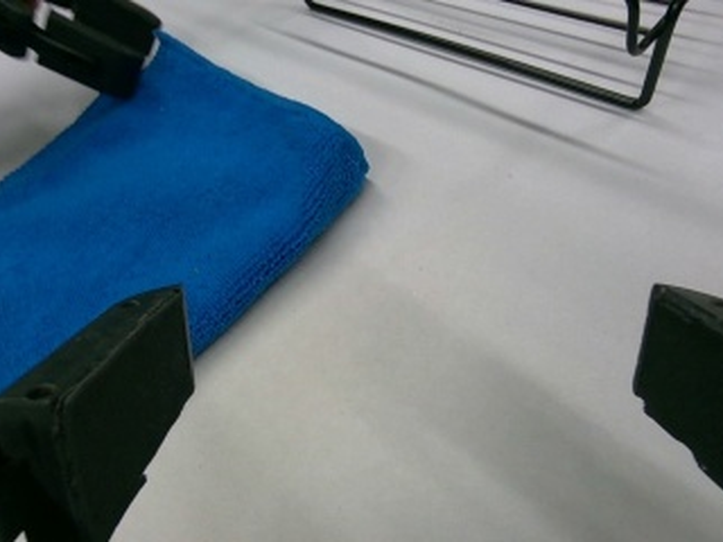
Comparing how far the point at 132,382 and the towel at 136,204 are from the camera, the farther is the towel at 136,204.
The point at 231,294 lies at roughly 176 millimetres from the camera.
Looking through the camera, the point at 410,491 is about 133 millimetres away.
